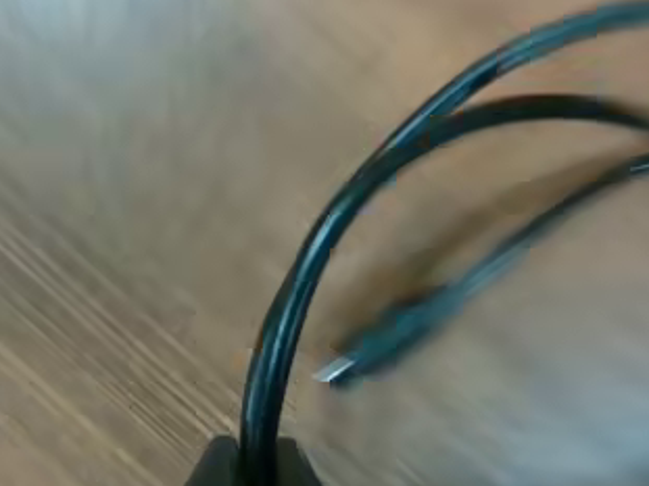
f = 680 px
Can you tell how far the point at (585, 420) is from the camera, in centimetres? Number only. Answer: 14.3
Less than 10 centimetres between the lens and the point at (349, 190)? (yes/no) Answer: No.
Give the depth of the point at (55, 226) relative to the camera. Answer in centimetres. Number only. Answer: 13.2
